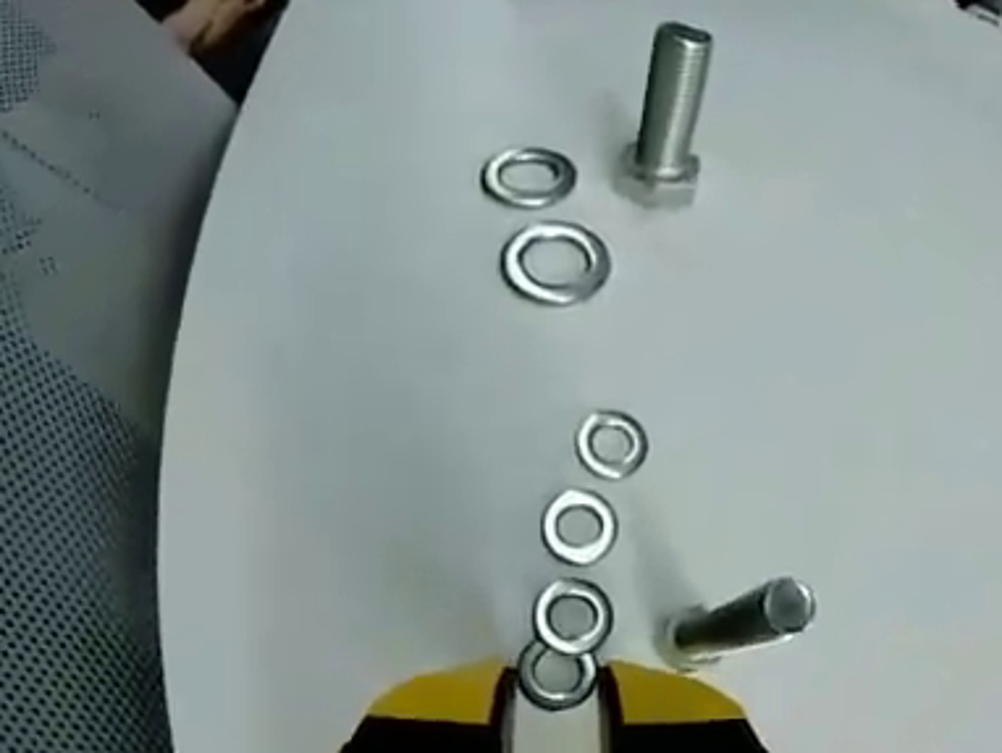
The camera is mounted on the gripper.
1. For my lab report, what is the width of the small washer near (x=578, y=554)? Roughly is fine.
It measures about 18 mm.
